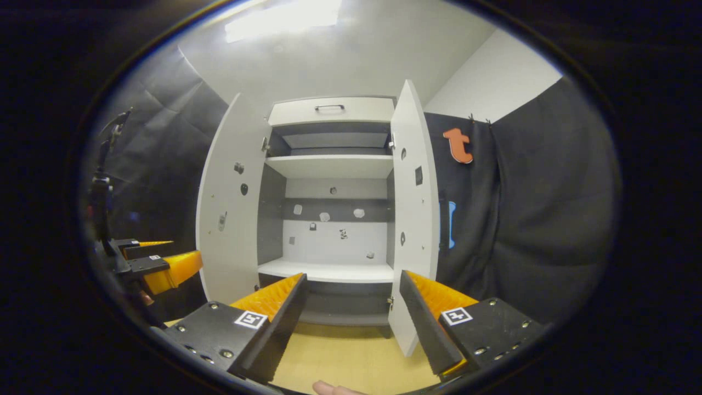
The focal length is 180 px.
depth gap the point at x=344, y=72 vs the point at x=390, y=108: 92.3cm.
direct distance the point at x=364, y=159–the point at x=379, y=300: 75.9cm.
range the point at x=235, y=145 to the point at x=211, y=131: 60.8cm.
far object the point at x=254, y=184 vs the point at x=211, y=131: The point at x=211, y=131.
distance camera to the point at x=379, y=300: 75.6cm.
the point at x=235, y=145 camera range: 42.0cm.
